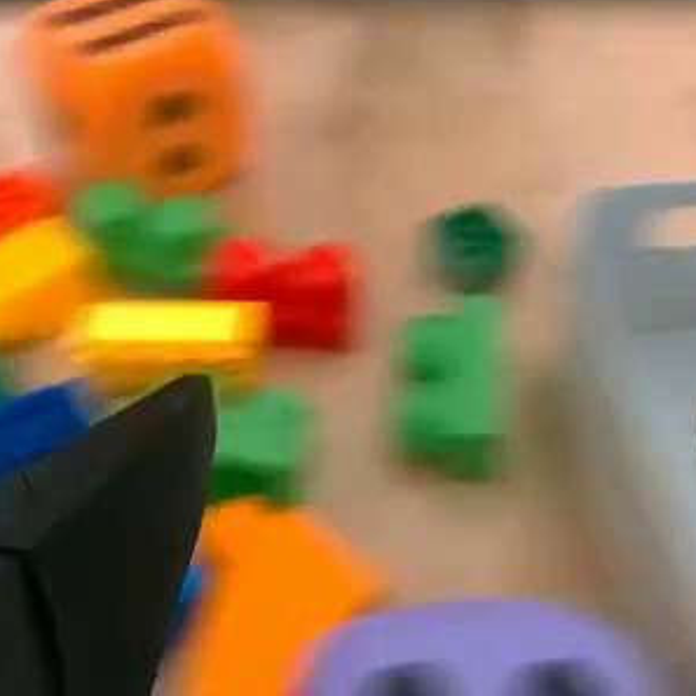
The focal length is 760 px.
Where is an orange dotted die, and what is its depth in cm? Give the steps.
Position in the image: (132, 41)
Edge pixels: (45, 94), (239, 84)
Size in pixels = sqrt((239 - 45)^2 + (94 - 84)^2) = 194 px
Real size: about 8.4 cm
Distance from the camera = focal length * real size / size in pixels = 760 * 8.4 / 194 = 32.9 cm
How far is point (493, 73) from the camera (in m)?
0.459
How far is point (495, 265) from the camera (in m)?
0.322
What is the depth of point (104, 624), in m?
0.074
